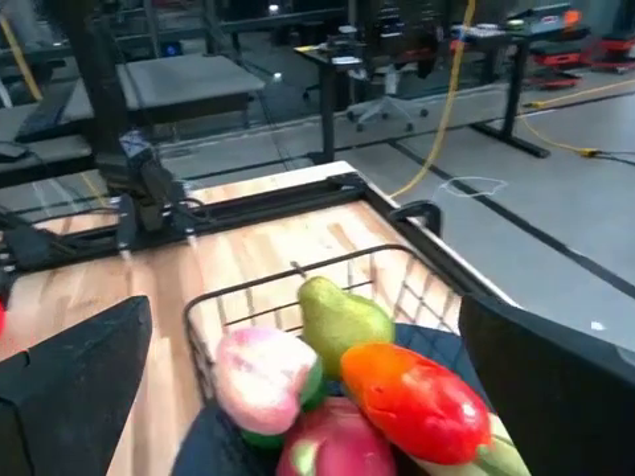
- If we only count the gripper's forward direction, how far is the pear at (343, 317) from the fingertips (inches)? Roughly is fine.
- ~8 inches
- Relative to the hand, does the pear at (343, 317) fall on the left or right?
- right
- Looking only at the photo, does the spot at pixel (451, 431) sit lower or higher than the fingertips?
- lower
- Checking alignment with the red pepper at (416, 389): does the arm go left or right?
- right
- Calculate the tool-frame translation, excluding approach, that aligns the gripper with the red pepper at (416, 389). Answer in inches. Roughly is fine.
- 3 inches right, 5 inches down
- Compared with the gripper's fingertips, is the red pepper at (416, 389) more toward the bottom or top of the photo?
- bottom
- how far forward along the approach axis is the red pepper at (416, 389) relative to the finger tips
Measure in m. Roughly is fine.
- ~0.11 meters
